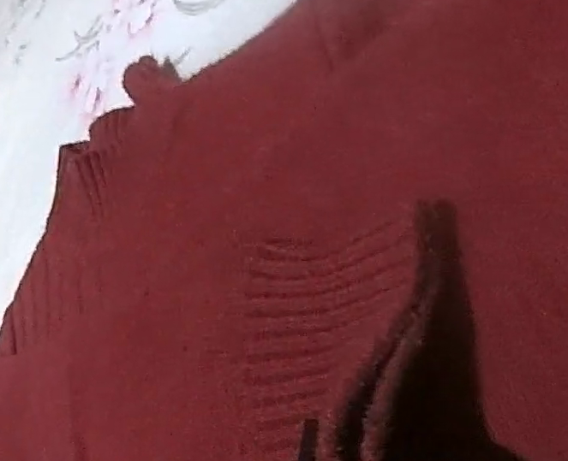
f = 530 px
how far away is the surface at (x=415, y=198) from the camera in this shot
Around 13.1 cm.
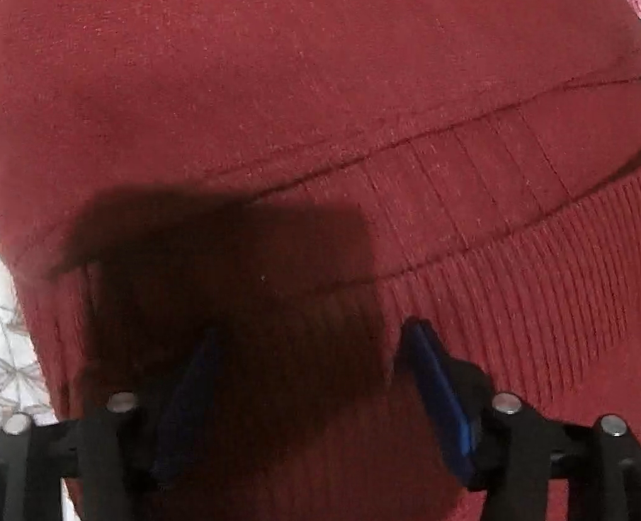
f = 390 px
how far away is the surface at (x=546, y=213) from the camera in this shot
Around 15.2 cm.
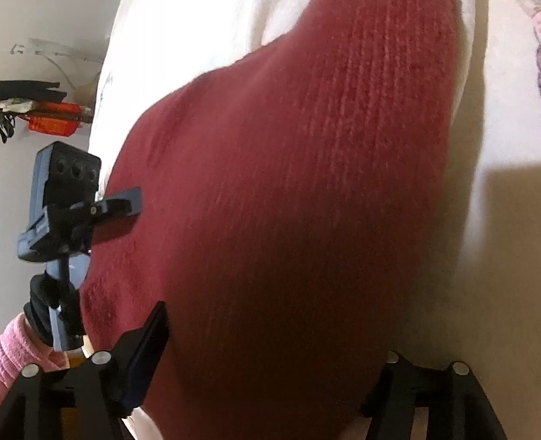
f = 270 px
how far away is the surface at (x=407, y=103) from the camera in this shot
Around 6.8 cm.
